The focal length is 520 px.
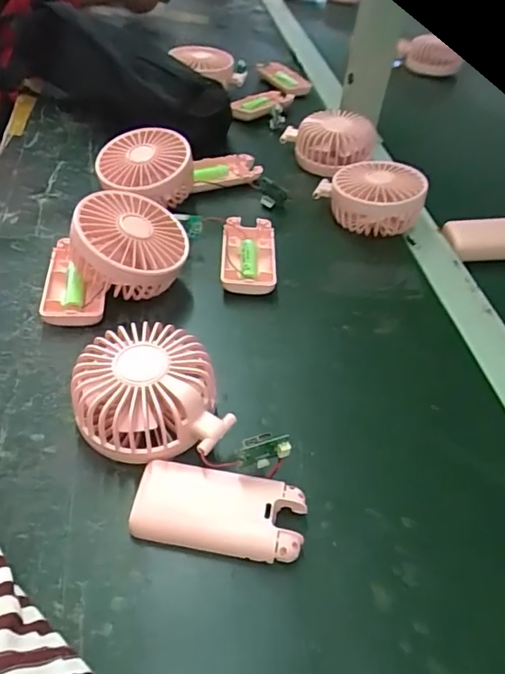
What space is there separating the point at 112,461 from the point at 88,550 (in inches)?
2.05

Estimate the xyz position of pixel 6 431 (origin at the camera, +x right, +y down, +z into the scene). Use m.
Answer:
(-0.155, 0.060, 0.325)

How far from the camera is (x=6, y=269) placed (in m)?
0.429

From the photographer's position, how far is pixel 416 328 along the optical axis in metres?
0.417

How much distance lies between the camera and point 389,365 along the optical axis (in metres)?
0.388

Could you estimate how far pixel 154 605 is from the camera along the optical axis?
26.4cm

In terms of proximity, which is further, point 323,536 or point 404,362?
point 404,362

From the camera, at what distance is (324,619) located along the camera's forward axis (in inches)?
10.32

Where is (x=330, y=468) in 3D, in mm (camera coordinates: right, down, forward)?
(50, 84, 327)

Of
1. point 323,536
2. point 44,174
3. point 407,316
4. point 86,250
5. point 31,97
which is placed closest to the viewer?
point 323,536

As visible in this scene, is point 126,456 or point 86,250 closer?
point 126,456

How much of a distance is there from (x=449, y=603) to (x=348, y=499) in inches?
2.95

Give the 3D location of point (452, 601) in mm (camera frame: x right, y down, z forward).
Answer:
(107, 141, 275)

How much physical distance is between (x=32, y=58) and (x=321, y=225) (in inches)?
16.12

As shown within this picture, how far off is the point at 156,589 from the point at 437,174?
1113mm

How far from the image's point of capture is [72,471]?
12.32 inches

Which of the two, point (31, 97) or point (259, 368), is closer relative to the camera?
point (259, 368)

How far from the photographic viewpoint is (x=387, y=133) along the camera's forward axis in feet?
3.440

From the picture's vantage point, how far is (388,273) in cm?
46.1

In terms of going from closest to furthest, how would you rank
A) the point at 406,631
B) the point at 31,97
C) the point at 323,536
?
1. the point at 406,631
2. the point at 323,536
3. the point at 31,97

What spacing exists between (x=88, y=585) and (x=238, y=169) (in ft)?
1.384

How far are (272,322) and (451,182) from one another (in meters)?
0.934

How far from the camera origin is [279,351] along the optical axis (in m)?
0.391
